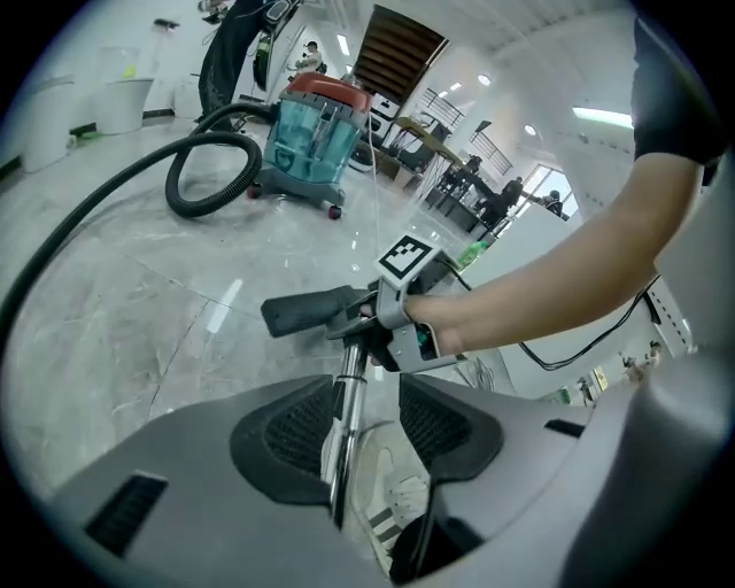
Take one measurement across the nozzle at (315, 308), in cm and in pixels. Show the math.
Actual size ≈ 4.4 cm
Edge pixels: (312, 293), (320, 325)
Apparent size = √((320 - 312)² + (325 - 293)²) = 33 px
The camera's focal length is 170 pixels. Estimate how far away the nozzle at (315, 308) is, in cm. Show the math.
Distance = focal length · actual size / apparent size = 170 · 4.4 / 33 = 22.7 cm
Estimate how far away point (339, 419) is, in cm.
19.4
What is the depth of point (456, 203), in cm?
265.7
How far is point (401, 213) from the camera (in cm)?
118.9
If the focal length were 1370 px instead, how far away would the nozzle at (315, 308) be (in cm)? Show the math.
Distance = focal length · actual size / apparent size = 1370 · 4.4 / 33 = 182.7 cm
